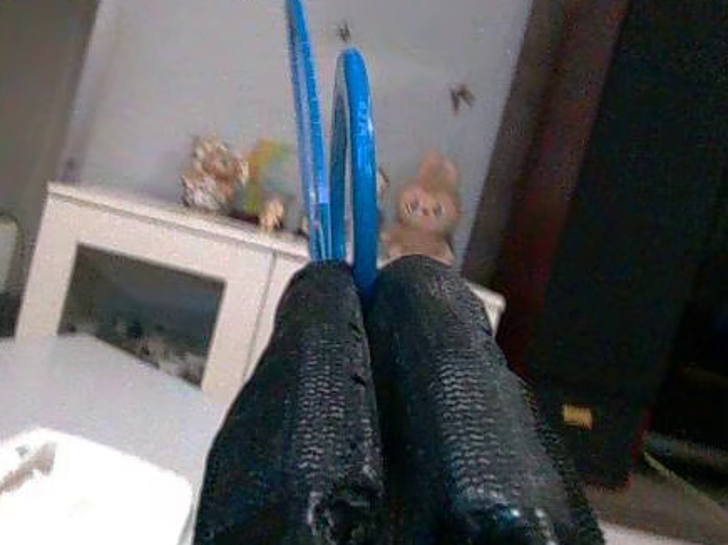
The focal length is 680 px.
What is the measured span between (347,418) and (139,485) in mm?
506

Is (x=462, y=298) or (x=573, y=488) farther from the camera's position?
(x=462, y=298)

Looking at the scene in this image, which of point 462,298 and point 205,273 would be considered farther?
point 205,273

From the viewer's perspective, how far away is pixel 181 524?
0.511m

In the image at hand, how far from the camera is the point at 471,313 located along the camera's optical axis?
0.083 m

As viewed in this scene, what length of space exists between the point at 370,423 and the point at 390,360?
15 mm

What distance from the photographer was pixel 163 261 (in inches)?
39.88

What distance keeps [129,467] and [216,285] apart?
0.522 m

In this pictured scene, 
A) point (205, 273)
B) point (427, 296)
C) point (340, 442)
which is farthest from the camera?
point (205, 273)

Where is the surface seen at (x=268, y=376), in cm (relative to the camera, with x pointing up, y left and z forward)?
(-1.0, 1.0, 6.8)

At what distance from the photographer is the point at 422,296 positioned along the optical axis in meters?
0.086

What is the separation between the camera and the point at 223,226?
1.049 metres

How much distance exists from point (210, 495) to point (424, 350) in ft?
0.086

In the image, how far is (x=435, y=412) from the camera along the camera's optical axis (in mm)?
65

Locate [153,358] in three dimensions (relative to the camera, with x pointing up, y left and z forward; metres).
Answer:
(-0.134, 0.328, 1.047)

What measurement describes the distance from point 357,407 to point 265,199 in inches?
49.09

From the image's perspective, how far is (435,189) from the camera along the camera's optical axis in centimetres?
131.7

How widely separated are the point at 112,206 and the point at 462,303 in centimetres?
101.0

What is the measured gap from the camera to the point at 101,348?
0.871m

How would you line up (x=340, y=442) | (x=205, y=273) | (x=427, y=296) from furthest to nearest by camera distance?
1. (x=205, y=273)
2. (x=427, y=296)
3. (x=340, y=442)

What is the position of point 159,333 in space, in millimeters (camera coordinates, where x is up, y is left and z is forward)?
(-94, 316, 1039)

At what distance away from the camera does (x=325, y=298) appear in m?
0.082
